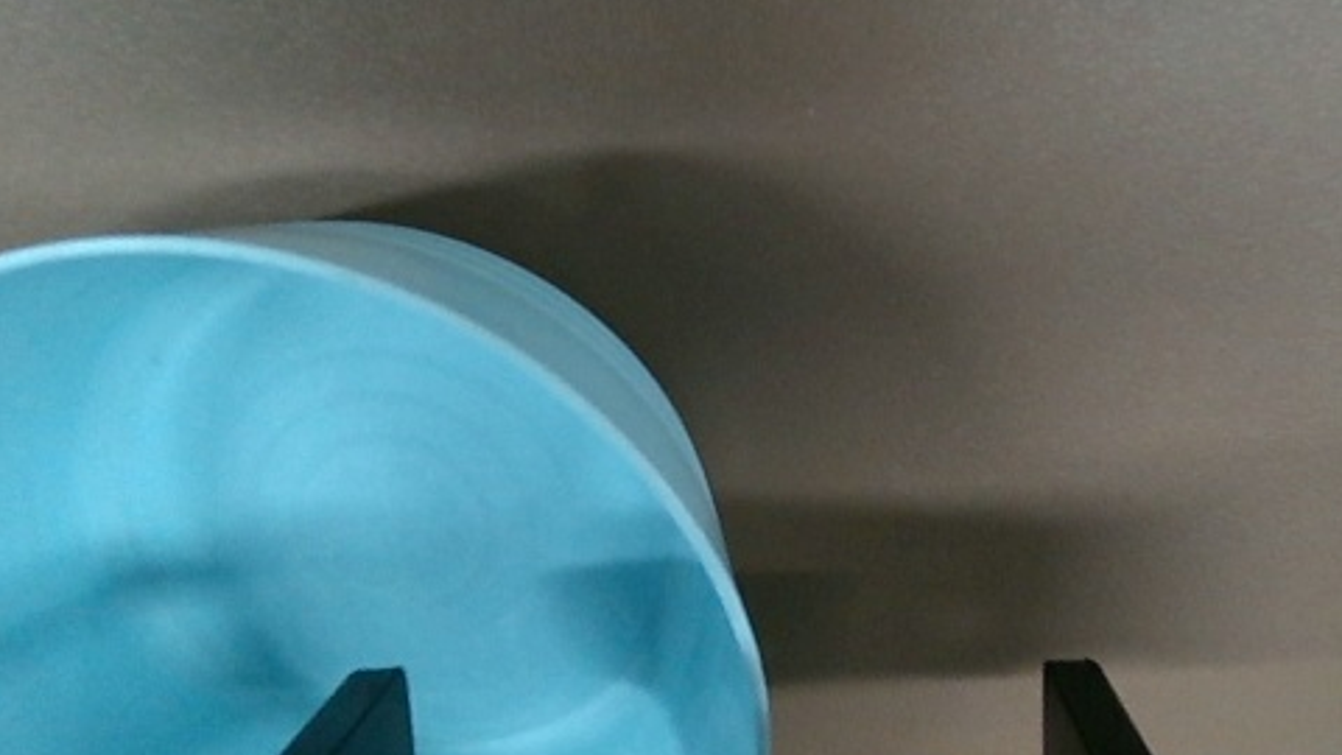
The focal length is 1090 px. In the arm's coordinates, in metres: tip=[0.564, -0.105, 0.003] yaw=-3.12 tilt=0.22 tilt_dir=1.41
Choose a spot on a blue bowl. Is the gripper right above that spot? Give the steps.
Blue bowl: at (219, 473)
Where the gripper would land: (730, 691)
Offset right in the image ~ -0.077 m
Offset up in the image ~ 0.033 m
Image right, in the arm's axes = (cos(yaw), sin(yaw)) = (cos(-3.12), sin(-3.12)) = (-1.000, -0.022)
Image up, in the arm's axes = (-sin(yaw), cos(yaw)) = (0.022, -1.000)
Move = offset right * image right + offset up * image up = -0.077 * (-1.000, -0.022) + 0.033 * (0.022, -1.000) = (0.078, -0.031) m
Goal = tip + move = (0.564, -0.105) + (0.078, -0.031) = (0.642, -0.136) m
Length of the move = sqrt(0.078**2 + (-0.031)**2) = 0.084 m
Lined up (within 0.02 m)? 0.084 >= 0.02, so no
